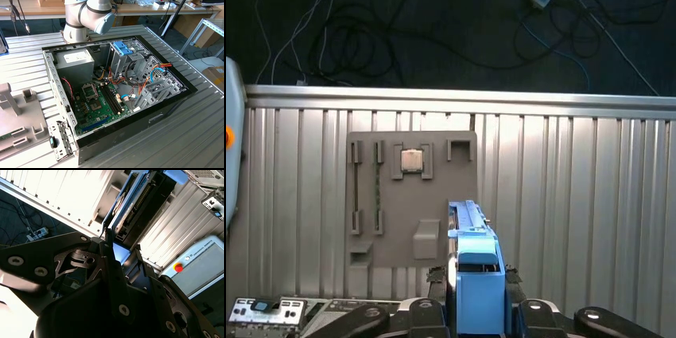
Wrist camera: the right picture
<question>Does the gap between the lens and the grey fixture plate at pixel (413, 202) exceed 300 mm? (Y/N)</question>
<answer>Y</answer>
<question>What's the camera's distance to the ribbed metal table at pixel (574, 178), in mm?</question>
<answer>513 mm</answer>
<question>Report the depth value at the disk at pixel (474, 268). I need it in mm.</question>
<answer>138 mm</answer>
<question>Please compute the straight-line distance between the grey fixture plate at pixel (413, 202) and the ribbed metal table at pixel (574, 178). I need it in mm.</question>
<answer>265 mm</answer>
